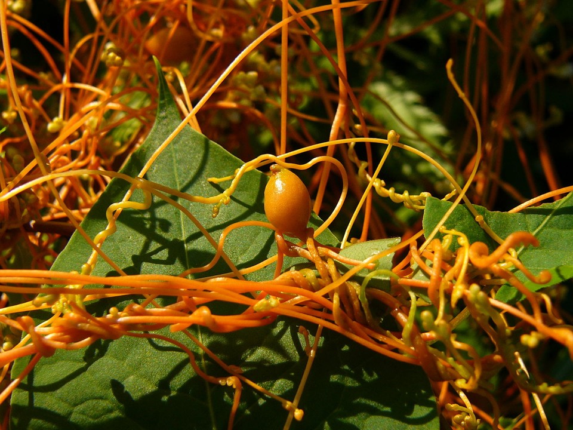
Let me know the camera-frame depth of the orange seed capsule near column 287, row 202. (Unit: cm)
Approx. 11.3 cm
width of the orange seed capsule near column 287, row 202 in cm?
Approx. 0.7 cm
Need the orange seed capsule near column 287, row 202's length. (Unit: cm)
Approx. 1.0 cm
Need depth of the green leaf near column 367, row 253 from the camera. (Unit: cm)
Approx. 11.4 cm
